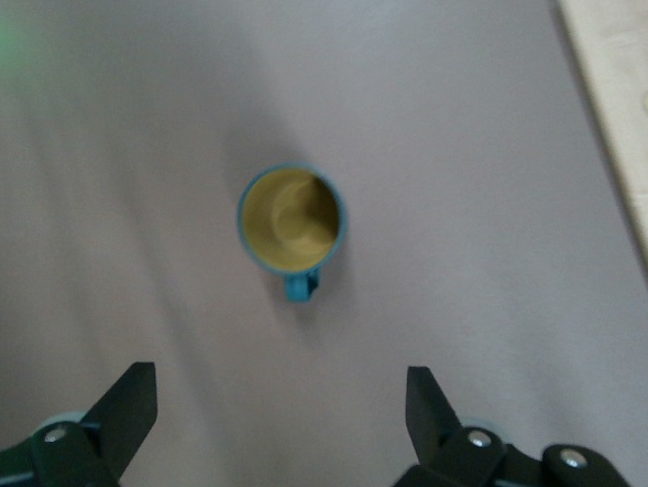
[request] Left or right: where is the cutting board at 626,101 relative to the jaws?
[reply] right
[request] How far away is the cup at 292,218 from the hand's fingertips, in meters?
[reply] about 0.255 meters
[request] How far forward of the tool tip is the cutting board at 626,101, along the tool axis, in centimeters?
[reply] about 20.5 centimeters
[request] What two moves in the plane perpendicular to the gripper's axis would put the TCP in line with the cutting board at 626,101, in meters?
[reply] right 0.277 meters, up 0.150 meters
